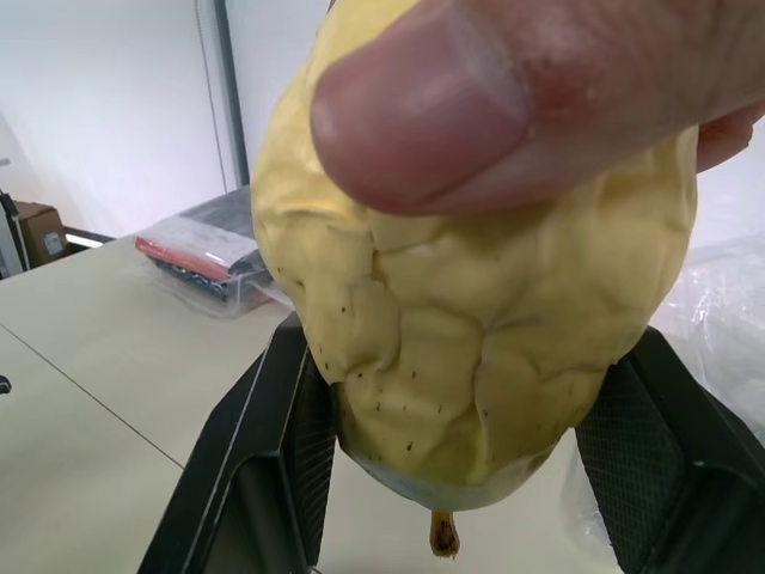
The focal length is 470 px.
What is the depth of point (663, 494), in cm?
5.9
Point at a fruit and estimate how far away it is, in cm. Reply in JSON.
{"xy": [466, 335], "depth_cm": 5.6}
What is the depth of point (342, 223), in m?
0.056
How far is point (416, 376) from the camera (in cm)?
6.0
